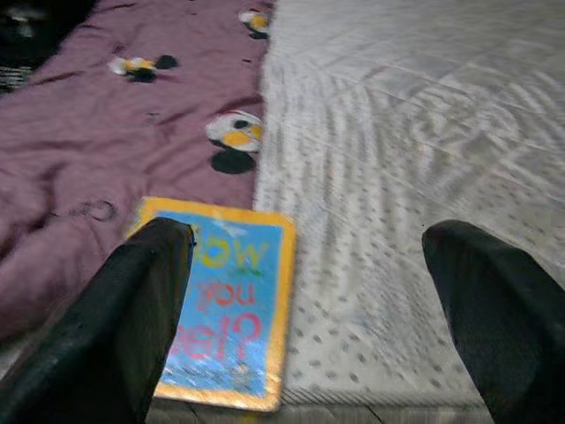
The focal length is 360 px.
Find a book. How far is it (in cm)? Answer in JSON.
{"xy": [226, 353], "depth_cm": 28.9}
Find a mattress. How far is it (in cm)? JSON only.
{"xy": [415, 115], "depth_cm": 56.8}
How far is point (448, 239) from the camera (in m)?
0.09
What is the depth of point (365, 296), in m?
0.34
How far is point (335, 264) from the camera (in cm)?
37.1
